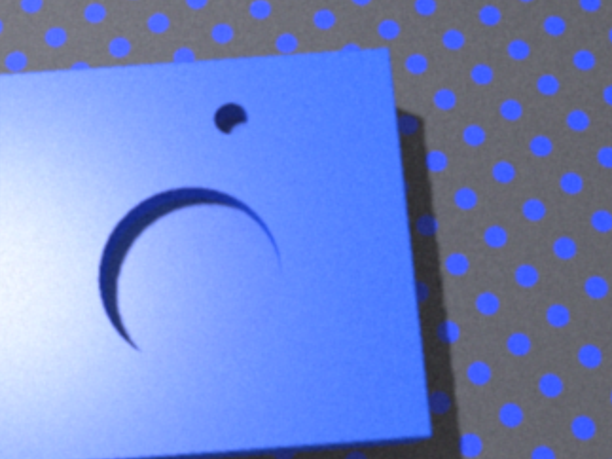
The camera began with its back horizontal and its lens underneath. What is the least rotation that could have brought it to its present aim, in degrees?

about 16°

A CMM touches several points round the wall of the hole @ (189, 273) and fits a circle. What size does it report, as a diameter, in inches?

about 1.9 inches

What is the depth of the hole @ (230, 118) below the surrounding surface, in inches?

about 0.4 inches

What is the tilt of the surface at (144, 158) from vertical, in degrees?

about 90°

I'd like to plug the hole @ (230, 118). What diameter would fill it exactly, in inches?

about 0.4 inches

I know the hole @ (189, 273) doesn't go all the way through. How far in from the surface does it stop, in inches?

about 0.4 inches

